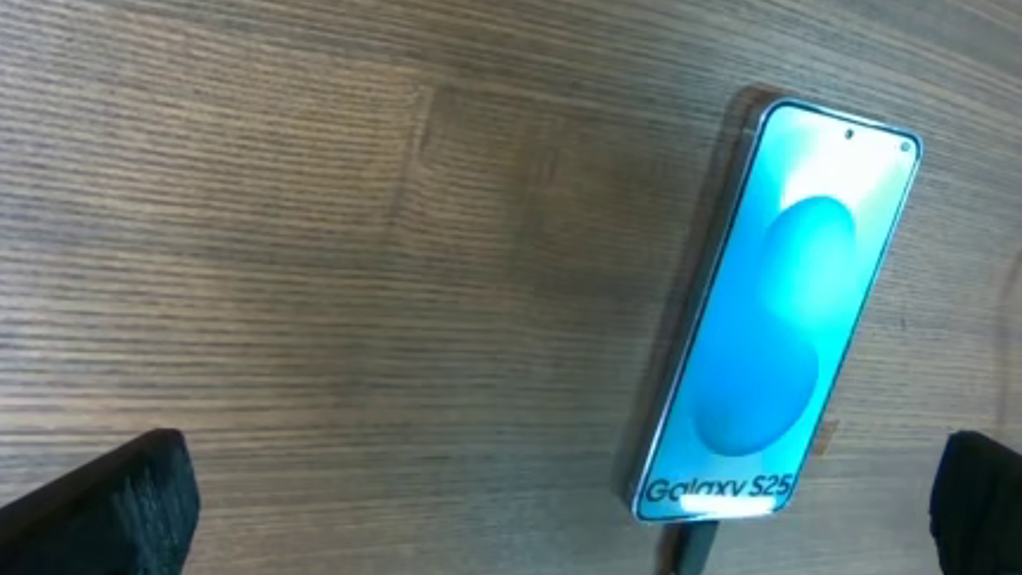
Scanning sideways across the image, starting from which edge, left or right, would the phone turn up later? left
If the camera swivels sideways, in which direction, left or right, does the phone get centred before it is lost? right
